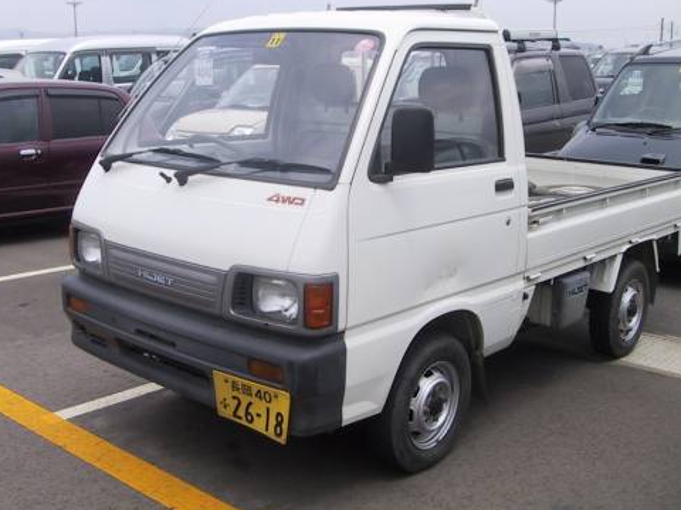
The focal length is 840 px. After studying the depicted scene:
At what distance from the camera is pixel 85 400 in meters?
4.70

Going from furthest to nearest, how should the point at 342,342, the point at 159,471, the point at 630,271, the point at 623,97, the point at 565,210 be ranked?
the point at 623,97, the point at 630,271, the point at 565,210, the point at 159,471, the point at 342,342

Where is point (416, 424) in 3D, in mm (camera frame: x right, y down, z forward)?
(346, 773, 3871)

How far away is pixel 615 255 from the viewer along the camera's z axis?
5249mm

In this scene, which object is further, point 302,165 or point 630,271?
point 630,271

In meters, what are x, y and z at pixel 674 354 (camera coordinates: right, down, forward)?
(2.25, 0.67, 5.69)

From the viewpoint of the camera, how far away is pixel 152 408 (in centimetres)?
460

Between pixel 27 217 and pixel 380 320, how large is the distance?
6110mm

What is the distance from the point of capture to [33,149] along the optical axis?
27.9 ft

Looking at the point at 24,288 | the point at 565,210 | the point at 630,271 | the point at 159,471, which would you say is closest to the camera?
the point at 159,471

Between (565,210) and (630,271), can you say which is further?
(630,271)

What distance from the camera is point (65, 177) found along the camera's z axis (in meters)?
8.79

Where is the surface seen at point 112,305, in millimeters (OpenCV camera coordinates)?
(-1029, 227, 3824)

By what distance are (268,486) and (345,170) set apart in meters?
1.48

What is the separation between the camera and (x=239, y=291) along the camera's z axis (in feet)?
11.1

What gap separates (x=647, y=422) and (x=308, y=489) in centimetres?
198

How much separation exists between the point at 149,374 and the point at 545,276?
2.13m

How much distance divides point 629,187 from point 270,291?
2.88 meters

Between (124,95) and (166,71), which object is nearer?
(166,71)

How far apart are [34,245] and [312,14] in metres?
5.42

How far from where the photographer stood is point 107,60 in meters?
14.5

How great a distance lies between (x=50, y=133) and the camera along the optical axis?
8717 millimetres

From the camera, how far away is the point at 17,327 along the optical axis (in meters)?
5.88
